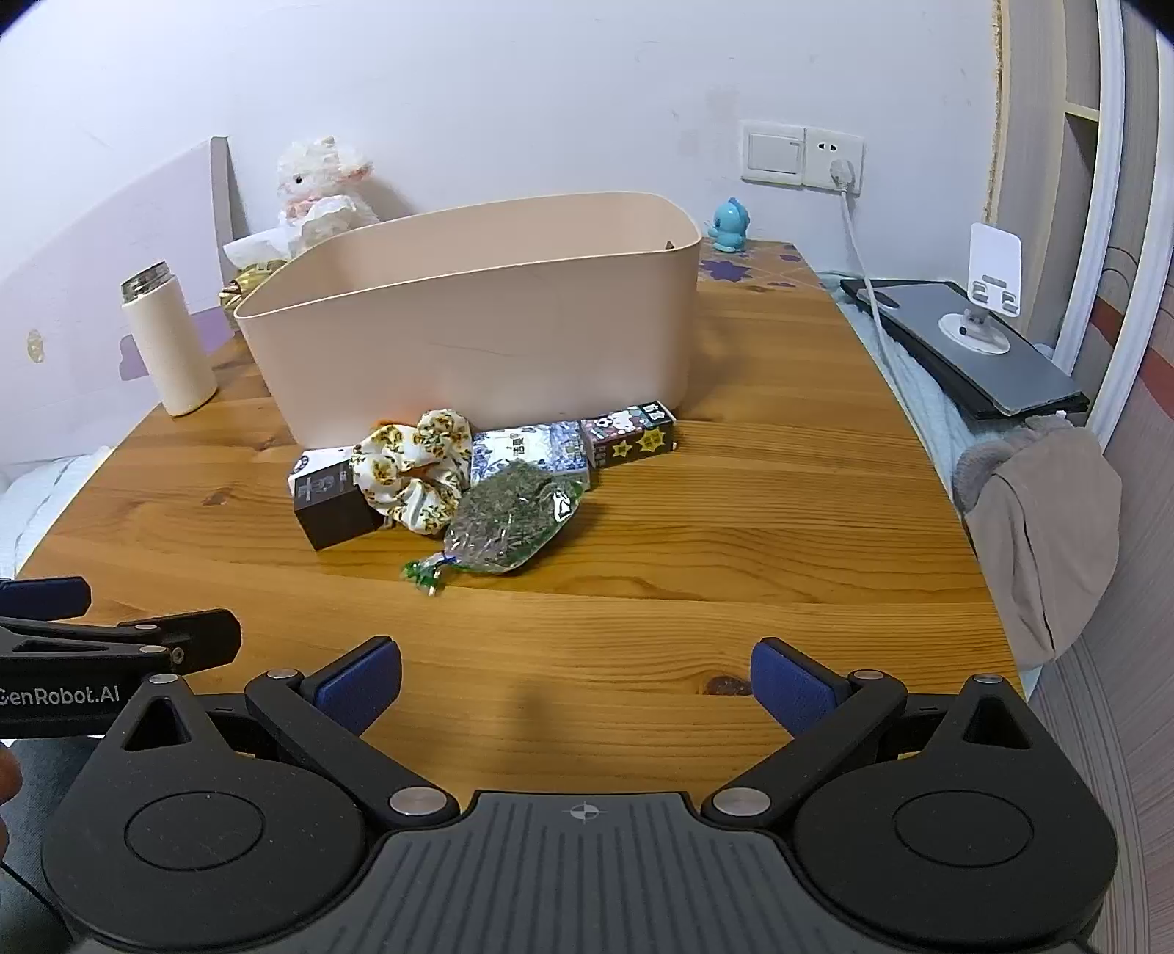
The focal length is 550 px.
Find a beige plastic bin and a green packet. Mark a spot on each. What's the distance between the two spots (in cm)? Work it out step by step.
Beige plastic bin: at (552, 306), depth ≈ 27.1 cm
Green packet: at (507, 518), depth ≈ 25.5 cm
Offset in the image plane ≈ 11.1 cm
Depth offset = 27.1 - 25.5 = 1.6 cm
Total distance = √(offset in the image plane² + depth offset²) = √(11.1² + 1.6²) = 11.2 cm
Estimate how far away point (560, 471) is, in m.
0.29
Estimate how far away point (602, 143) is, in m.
0.60
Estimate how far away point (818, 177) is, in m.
0.58
